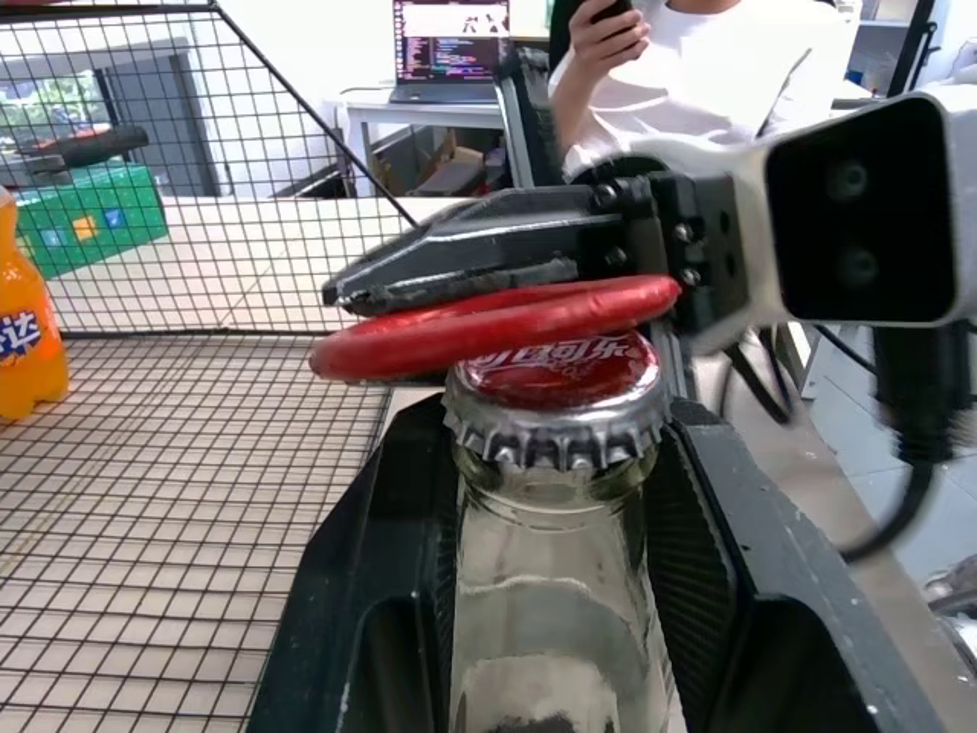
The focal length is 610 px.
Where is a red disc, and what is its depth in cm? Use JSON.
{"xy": [412, 342], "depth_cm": 6.3}
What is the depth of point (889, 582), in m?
0.243
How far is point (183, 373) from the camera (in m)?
0.387
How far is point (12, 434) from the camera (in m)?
0.335
